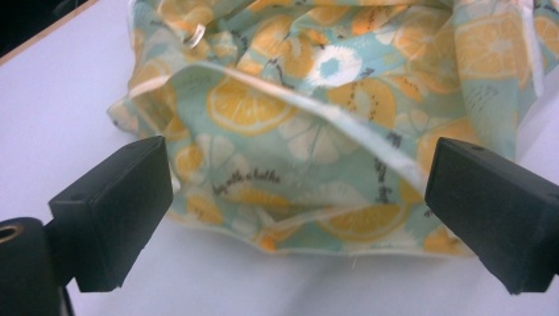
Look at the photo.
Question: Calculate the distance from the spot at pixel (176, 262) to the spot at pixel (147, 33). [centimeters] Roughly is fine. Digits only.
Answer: 14

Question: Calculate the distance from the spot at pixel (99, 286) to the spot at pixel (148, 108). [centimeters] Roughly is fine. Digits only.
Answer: 12

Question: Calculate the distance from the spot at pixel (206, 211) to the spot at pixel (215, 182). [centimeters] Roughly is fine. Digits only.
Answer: 2

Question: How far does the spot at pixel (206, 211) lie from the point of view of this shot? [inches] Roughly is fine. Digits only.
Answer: 6

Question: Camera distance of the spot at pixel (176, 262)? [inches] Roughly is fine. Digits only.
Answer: 7

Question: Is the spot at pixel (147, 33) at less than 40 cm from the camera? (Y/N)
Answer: Y

